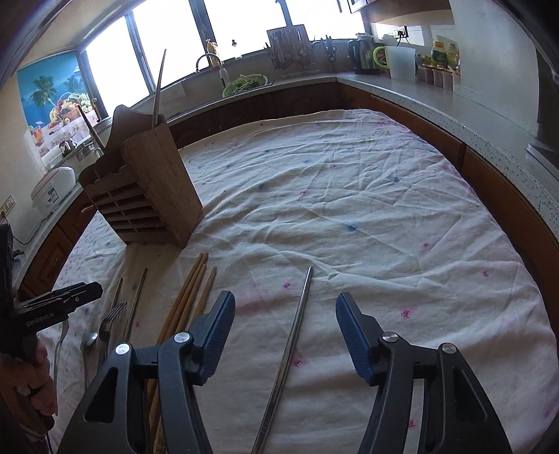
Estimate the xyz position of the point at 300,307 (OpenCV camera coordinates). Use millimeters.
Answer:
(12, 50, 154)

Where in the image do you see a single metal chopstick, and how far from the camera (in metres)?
(291,335), 0.140 metres

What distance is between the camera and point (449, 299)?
0.12 m

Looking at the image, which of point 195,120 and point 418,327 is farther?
point 195,120

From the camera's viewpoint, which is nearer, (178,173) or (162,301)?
(162,301)

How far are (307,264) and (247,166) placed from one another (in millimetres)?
229

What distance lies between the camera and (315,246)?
0.19m

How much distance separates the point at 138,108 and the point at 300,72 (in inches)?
56.45

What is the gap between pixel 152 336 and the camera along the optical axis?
157 mm

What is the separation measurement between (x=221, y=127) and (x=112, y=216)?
3.438 feet

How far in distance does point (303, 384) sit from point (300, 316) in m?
0.05

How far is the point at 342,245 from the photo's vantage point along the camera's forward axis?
0.18 meters

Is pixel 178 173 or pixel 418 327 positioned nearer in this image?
pixel 418 327

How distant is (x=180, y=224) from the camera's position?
0.23 meters

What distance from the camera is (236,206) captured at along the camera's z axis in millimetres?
261

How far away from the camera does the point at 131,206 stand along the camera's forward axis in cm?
19.7

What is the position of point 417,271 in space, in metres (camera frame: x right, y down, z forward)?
(0.106, 0.025, 0.146)

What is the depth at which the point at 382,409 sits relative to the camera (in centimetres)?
4.2
